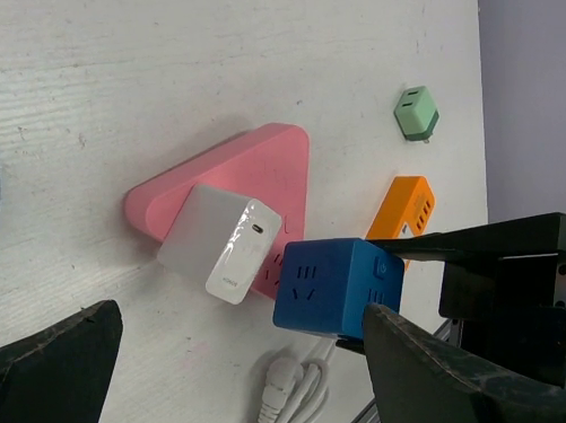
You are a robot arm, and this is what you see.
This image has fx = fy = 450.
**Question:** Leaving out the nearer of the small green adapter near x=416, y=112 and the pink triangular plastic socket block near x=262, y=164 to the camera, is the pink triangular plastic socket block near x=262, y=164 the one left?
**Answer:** no

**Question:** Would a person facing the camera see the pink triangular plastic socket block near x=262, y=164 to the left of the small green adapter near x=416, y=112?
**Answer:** no

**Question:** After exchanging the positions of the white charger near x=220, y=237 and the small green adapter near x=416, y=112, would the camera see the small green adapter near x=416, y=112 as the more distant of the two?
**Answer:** no

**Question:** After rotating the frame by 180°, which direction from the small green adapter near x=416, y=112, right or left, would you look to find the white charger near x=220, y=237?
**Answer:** right

